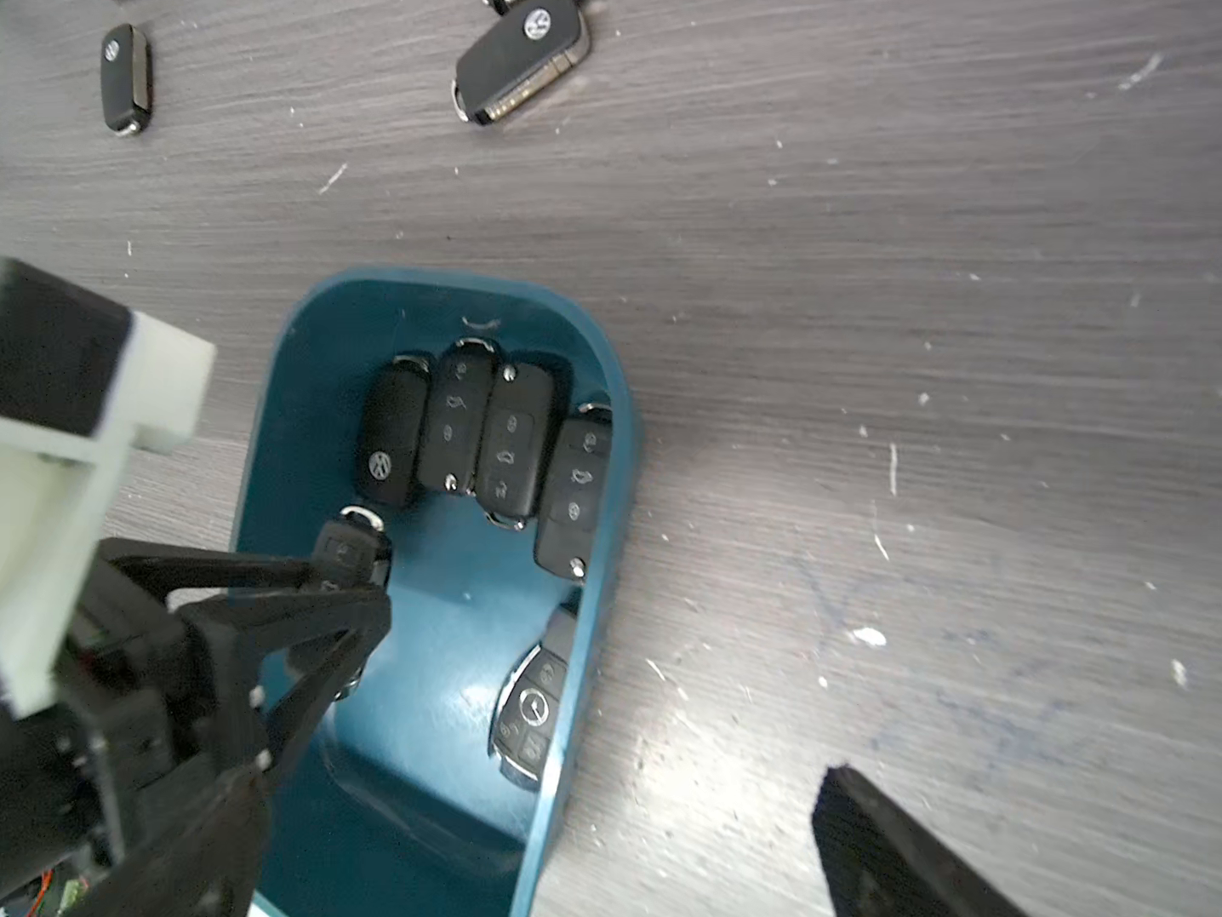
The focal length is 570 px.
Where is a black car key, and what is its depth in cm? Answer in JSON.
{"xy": [533, 43], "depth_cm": 25.8}
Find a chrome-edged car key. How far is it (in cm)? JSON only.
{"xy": [533, 689], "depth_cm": 24.0}
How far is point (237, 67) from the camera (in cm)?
37.2
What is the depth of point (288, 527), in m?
0.260
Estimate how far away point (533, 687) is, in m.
0.240
